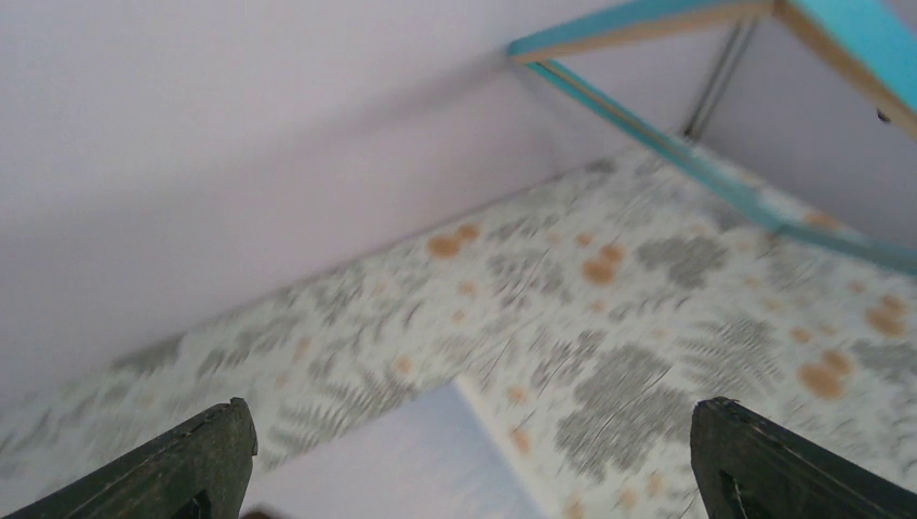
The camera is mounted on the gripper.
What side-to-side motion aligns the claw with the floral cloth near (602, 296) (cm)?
Right: 15.0 centimeters
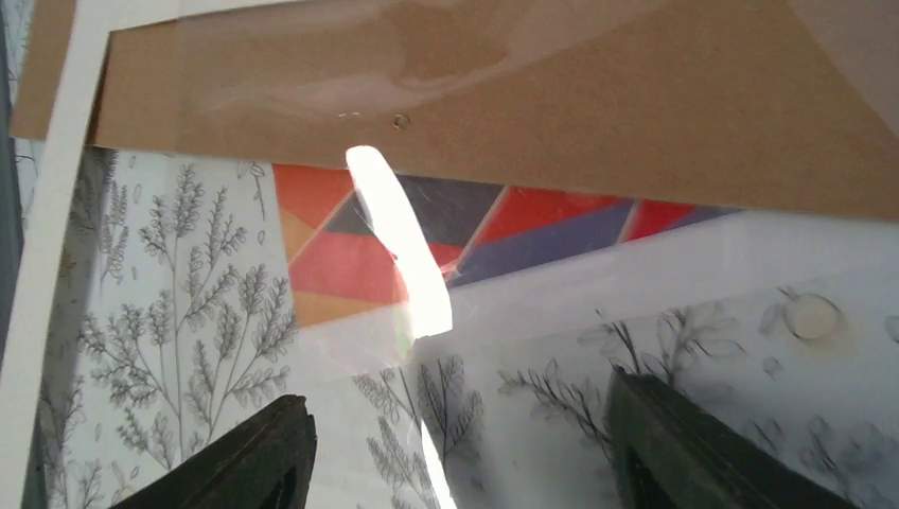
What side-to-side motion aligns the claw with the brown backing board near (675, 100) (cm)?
Right: 4.5 centimeters
